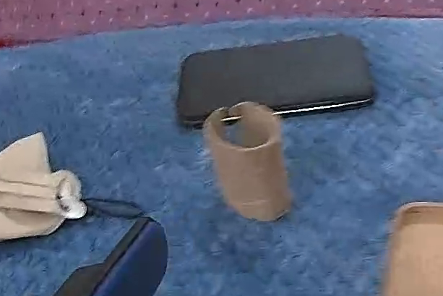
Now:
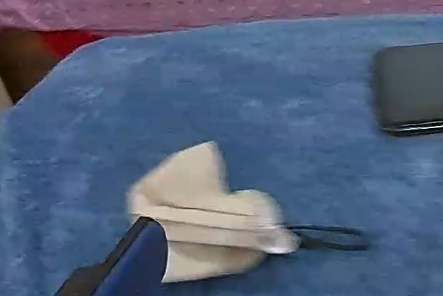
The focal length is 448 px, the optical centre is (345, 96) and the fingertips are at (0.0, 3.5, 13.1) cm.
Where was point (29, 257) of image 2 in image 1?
out of view
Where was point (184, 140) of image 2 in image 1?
[27, 132]
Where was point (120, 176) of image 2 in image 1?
out of view
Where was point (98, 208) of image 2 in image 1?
out of view
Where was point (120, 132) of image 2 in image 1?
out of view
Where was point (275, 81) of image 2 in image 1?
[109, 83]
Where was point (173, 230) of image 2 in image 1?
[2, 199]
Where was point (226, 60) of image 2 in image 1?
[77, 66]
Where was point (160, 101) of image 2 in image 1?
[24, 102]
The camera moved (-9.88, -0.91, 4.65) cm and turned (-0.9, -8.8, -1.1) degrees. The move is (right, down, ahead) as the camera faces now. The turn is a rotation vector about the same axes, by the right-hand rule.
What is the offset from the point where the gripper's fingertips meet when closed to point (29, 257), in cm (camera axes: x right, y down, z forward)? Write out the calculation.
Same point in image 1: out of view, so can't triangulate
Depth by eye ≈ 21.1 cm
Right of the camera ≈ -19.4 cm
Down from the camera ≈ 9.9 cm
Offset = (right, down, depth) - fingertips = (-19.4, 9.9, 21.1) - (0.0, 3.5, 13.1) = (-19.4, 6.4, 8.0) cm
Between the fingers? no
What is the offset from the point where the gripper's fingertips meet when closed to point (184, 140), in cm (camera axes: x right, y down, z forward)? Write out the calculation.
Same point in image 1: (27, 132)
Lens distortion: too large to triangulate
Depth by eye ≈ 29.4 cm
Right of the camera ≈ -11.1 cm
Down from the camera ≈ 3.0 cm
Offset = (right, down, depth) - fingertips = (-11.1, 3.0, 29.4) - (0.0, 3.5, 13.1) = (-11.1, -0.5, 16.3) cm
Between the fingers? no
